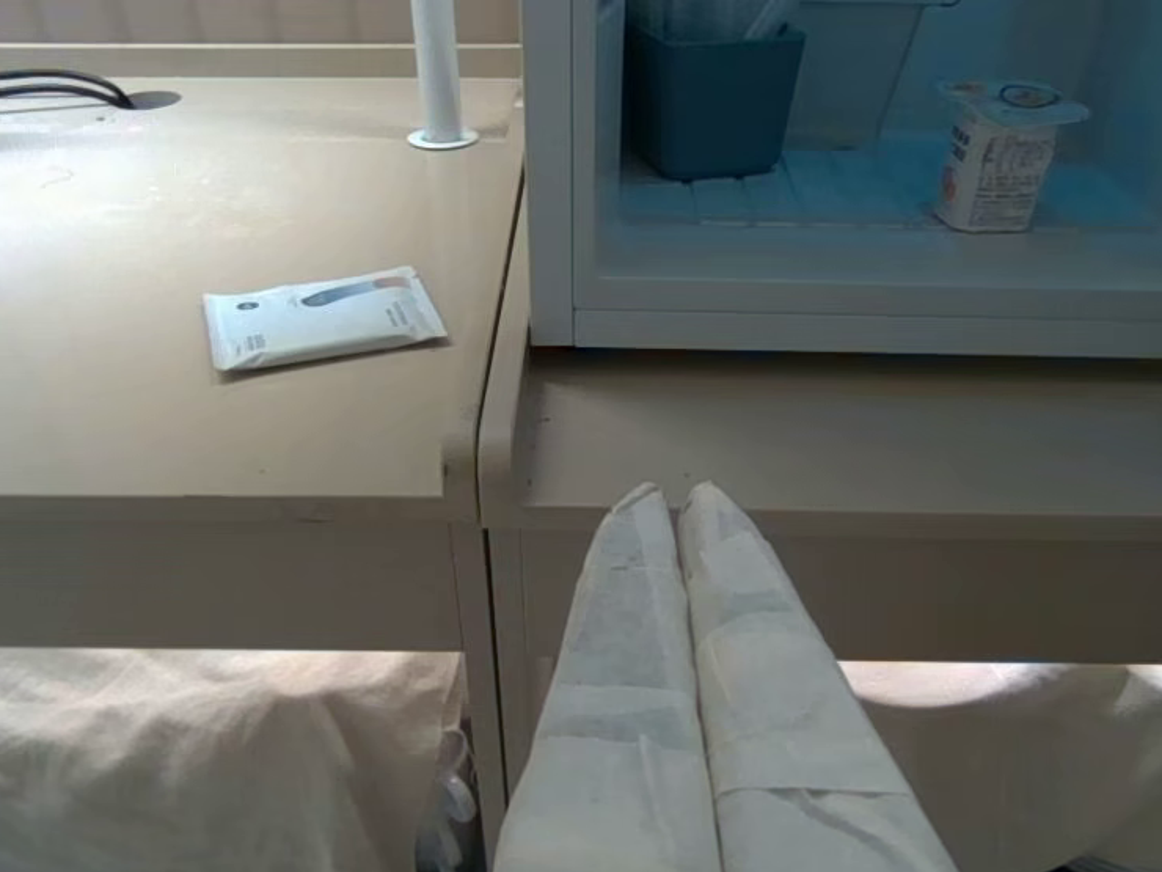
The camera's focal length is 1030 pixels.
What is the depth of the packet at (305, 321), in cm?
55.6
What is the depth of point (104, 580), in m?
0.483
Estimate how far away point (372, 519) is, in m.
0.458
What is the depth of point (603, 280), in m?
0.503
